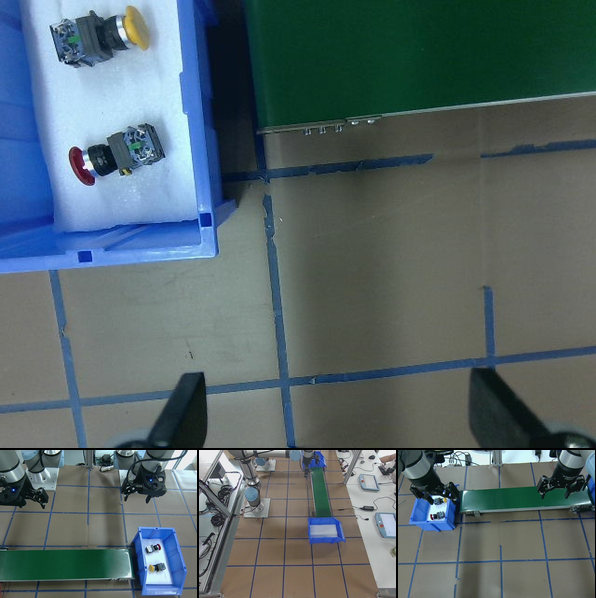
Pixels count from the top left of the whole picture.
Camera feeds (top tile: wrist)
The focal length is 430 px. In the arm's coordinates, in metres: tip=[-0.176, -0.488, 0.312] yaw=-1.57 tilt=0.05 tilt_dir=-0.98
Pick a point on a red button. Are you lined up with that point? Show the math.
Red button: at (117, 155)
Spot straight below the gripper: (303, 253)
Gap right in the picture ≈ -0.173 m
Gap up in the picture ≈ 0.105 m
Picture right, in the arm's axes = (cos(yaw), sin(yaw)) = (cos(-1.57), sin(-1.57)) = (0.001, -1.000)
Picture up, in the arm's axes = (-sin(yaw), cos(yaw)) = (1.000, 0.001)
Move = gap right * picture right + gap up * picture up = -0.173 * (0.001, -1.000) + 0.105 * (1.000, 0.001) = (0.105, 0.173) m
New position = tip + move = (-0.176, -0.488) + (0.105, 0.173) = (-0.071, -0.315) m
Length of the move = sqrt(0.105^2 + 0.173^2) = 0.202 m
Lined up (within 0.02 m)? 0.202 >= 0.02, so no
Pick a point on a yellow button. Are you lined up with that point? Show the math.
Yellow button: at (101, 32)
Spot straight below the gripper: (303, 253)
Gap right in the picture ≈ -0.182 m
Gap up in the picture ≈ 0.215 m
Picture right, in the arm's axes = (cos(yaw), sin(yaw)) = (cos(-1.57), sin(-1.57)) = (0.001, -1.000)
Picture up, in the arm's axes = (-sin(yaw), cos(yaw)) = (1.000, 0.001)
Move = gap right * picture right + gap up * picture up = -0.182 * (0.001, -1.000) + 0.215 * (1.000, 0.001) = (0.215, 0.182) m
New position = tip + move = (-0.176, -0.488) + (0.215, 0.182) = (0.039, -0.306) m
Length of the move = sqrt(0.215^2 + 0.182^2) = 0.282 m
Lined up (within 0.02 m)? 0.282 >= 0.02, so no
